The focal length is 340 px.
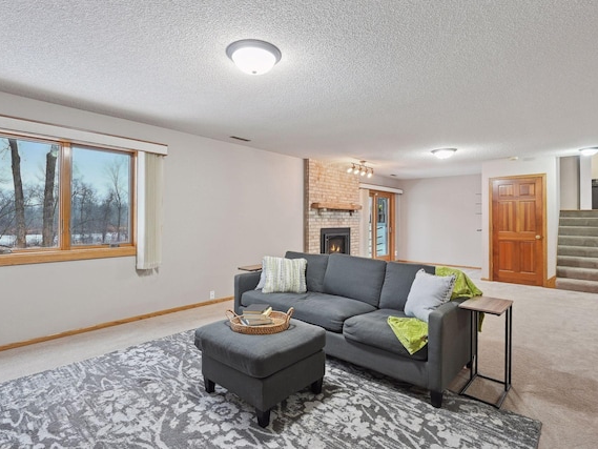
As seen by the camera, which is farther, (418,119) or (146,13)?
(418,119)

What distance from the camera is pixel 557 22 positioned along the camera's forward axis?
6.49 feet

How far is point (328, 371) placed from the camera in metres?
2.76

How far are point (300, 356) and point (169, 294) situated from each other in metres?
2.82

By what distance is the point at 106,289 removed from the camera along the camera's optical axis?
3.90 meters

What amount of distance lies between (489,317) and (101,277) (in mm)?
4669

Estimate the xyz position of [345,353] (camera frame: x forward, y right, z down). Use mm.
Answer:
(2754, 373, 1045)

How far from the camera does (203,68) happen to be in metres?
2.61

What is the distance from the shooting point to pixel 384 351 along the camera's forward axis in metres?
2.48

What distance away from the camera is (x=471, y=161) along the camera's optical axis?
6.63 metres

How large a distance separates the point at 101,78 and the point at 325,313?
272 cm

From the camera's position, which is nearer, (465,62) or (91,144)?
(465,62)

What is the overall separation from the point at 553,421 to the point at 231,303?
3848mm

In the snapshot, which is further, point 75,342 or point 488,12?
point 75,342

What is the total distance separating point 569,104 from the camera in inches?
132

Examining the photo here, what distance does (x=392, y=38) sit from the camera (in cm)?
217

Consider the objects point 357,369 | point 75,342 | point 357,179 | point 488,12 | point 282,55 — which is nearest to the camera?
point 488,12

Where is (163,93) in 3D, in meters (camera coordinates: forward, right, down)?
(3.14, -1.25, -1.21)

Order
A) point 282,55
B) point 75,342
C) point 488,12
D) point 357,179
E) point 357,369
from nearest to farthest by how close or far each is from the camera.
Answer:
point 488,12 → point 282,55 → point 357,369 → point 75,342 → point 357,179

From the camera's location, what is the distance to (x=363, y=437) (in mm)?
1938

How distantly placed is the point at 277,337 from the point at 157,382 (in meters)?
1.09

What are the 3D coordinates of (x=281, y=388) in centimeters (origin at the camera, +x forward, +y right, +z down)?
(209, -11, 100)

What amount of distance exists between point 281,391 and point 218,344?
1.65 ft
